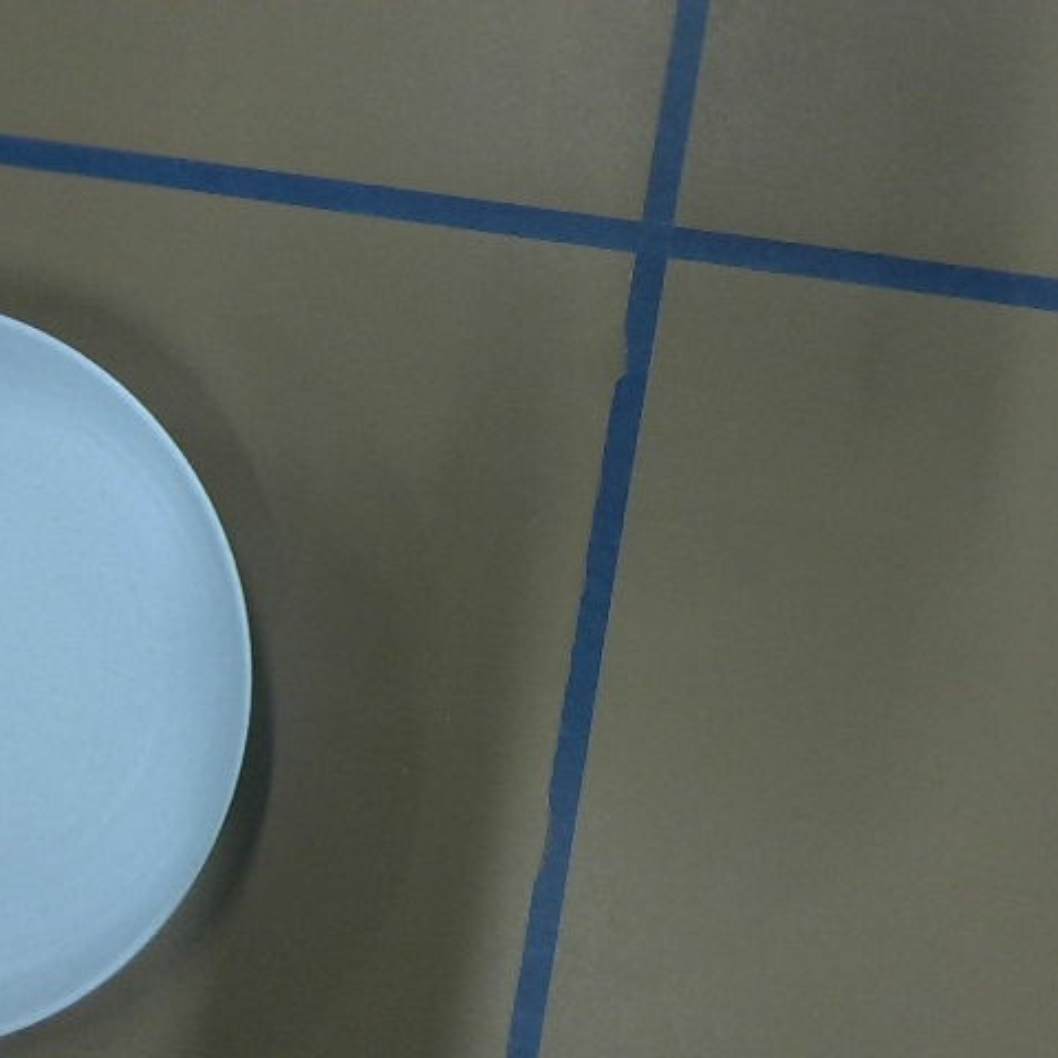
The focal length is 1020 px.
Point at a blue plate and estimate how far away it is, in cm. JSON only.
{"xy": [7, 664], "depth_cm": 33.1}
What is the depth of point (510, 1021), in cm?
32.2
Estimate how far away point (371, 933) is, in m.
0.326
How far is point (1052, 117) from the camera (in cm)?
31.4
